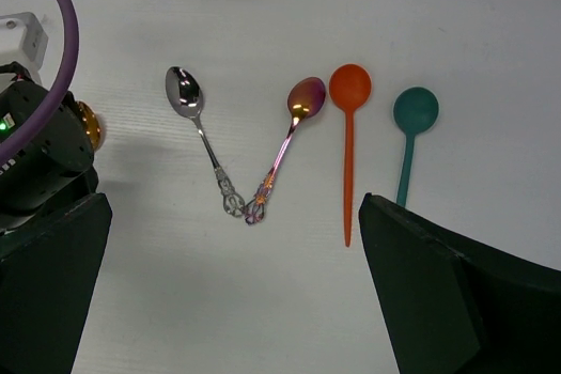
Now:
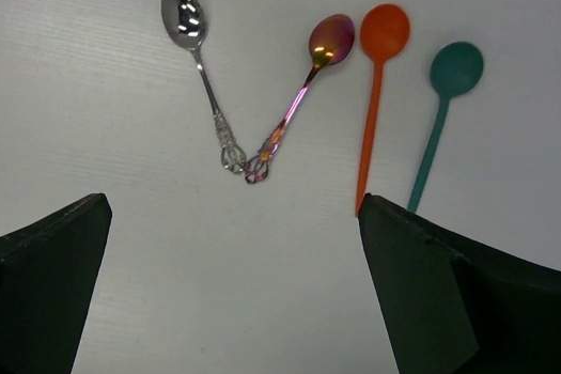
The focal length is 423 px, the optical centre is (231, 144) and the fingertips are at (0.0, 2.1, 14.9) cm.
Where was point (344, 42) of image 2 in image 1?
[317, 98]
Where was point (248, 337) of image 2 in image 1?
[259, 368]
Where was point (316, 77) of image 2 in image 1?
[297, 129]
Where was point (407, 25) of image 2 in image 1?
[368, 79]
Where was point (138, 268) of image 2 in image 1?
[157, 310]
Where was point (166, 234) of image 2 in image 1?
[180, 276]
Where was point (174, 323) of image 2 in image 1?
[192, 359]
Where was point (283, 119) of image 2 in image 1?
[272, 167]
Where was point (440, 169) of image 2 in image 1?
[416, 196]
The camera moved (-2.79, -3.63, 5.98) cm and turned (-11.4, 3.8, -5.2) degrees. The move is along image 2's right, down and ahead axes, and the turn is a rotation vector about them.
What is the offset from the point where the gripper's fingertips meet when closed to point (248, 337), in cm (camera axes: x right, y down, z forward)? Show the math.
In image 1: (259, 368)
Lens distortion: small
With the camera's turn undone = (259, 368) rotated by (11.4, -3.8, 5.2) degrees = (215, 270)
Shift in y = 270 - 337 = -67 px
Pixels from centre = 270 - 144 = 126 px
Depth = (focal length * move down - pixels from centre * move ahead) / shift = (423 * (-3.63) - 126 * 5.98) / (-67) = (-1535.49 - 753.48) / (-67) = -2288.97 / (-67) = 34.2 cm
Right of the camera = (x - centre x) * depth / focal length = (248 - 231) * 34.2 / 423 = 1.4 cm
Down from the camera = (y - centre y) * depth / focal length = (337 - 144) * 34.2 / 423 = 15.6 cm
From the fingertips = (right, down, depth) - fingertips = (1.4, 15.6, 34.2) - (0.0, 2.1, 14.9) = (1.4, 13.5, 19.3) cm
Between the fingers? no
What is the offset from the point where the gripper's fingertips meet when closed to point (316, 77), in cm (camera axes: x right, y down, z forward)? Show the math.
In image 1: (297, 129)
Lens distortion: small
With the camera's turn undone = (297, 129) rotated by (11.4, -3.8, 5.2) degrees = (275, 49)
Shift in x = 275 - 316 = -41 px
Pixels from centre = 275 - 231 = 44 px
Depth = (focal length * move right - pixels from centre * move ahead) / shift = (423 * (-2.79) - 44 * 5.98) / (-41) = (-1180.17 - 263.12) / (-41) = -1443.29 / (-41) = 35.2 cm
Right of the camera = (x - centre x) * depth / focal length = (316 - 231) * 35.2 / 423 = 7.1 cm
Down from the camera = (y - centre y) * depth / focal length = (77 - 144) * 35.2 / 423 = -5.6 cm
From the fingertips = (right, down, depth) - fingertips = (7.1, -5.6, 35.2) - (0.0, 2.1, 14.9) = (7.1, -7.7, 20.3) cm
Between the fingers? no
